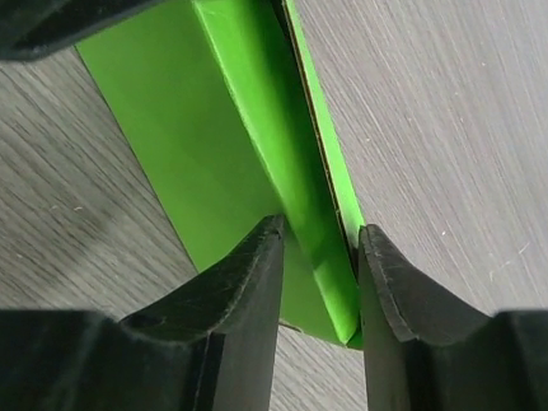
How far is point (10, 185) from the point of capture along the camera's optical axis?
0.17 metres

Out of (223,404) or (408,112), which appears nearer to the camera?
(223,404)

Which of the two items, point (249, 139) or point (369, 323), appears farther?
point (249, 139)

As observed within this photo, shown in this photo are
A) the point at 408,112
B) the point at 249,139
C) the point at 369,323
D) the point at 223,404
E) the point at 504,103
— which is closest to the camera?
the point at 223,404

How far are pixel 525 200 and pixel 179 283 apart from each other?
385 millimetres

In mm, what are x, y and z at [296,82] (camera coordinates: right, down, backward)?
(7, -35, -140)

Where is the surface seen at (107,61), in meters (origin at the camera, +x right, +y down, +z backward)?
(-0.055, -0.048, -0.168)

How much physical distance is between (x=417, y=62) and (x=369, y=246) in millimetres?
246

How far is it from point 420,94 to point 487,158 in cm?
11.7

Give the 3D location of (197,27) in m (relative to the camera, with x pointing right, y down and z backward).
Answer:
(-0.019, -0.045, -0.125)

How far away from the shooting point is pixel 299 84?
140mm

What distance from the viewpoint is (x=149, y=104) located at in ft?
0.54

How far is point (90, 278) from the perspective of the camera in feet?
0.62

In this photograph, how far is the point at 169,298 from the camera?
3.57 inches

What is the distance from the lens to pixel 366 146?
29.3 cm

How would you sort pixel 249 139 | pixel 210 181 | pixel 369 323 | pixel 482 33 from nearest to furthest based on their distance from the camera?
pixel 369 323 < pixel 249 139 < pixel 210 181 < pixel 482 33

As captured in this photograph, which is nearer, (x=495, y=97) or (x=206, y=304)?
(x=206, y=304)

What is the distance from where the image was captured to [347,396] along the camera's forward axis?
29.1cm

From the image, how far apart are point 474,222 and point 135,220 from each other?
293 millimetres

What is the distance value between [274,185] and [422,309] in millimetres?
67

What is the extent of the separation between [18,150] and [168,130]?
49 mm

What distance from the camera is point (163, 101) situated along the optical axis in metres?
0.16

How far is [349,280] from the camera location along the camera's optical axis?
0.15 metres
